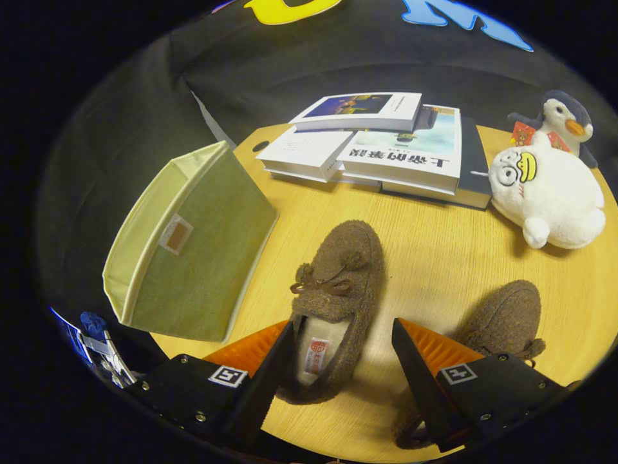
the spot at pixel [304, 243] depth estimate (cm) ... 32
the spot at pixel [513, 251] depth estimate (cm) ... 18
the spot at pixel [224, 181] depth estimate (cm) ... 25
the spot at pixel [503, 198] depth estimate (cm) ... 18
